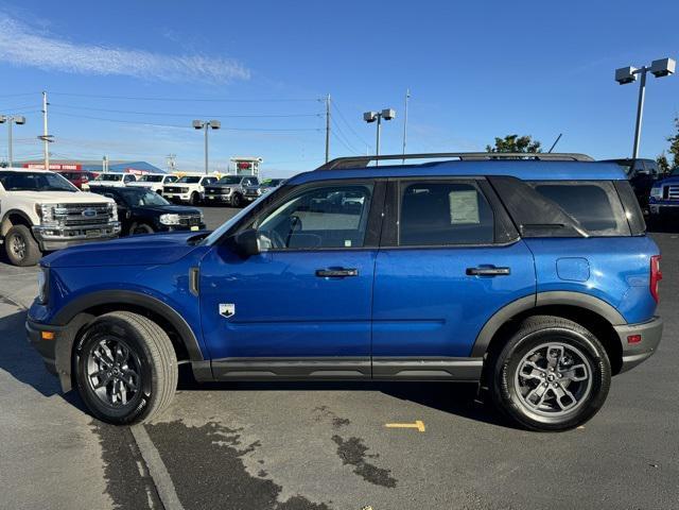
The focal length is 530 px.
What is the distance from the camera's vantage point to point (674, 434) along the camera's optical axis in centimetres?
359

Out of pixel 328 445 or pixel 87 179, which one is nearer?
pixel 328 445

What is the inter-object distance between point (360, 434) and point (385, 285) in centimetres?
105

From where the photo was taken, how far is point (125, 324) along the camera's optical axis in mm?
3623

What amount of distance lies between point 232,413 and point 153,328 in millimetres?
871

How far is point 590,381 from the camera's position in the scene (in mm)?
3555

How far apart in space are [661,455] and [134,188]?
13.4 metres

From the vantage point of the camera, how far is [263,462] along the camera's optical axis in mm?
3254

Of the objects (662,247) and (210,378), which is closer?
(210,378)

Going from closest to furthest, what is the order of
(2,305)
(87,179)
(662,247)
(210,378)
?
(210,378) < (2,305) < (662,247) < (87,179)

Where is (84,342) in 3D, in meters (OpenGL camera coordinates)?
(-1.80, -0.62, -3.74)

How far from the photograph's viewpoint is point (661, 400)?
4125mm

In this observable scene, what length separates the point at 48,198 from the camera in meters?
10.3

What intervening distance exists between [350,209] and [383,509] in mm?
1980

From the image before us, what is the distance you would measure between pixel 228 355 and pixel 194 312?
370 mm

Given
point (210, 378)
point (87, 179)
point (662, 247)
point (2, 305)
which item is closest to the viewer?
point (210, 378)

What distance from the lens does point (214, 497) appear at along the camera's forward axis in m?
2.88

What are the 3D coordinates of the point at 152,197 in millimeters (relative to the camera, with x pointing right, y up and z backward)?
(-4988, 1540, -14141)

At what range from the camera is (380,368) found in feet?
11.7

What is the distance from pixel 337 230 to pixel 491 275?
1.10m

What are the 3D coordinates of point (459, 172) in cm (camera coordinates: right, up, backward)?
(83, 57, -368)

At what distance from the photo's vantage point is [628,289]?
11.3ft

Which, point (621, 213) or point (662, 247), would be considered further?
point (662, 247)
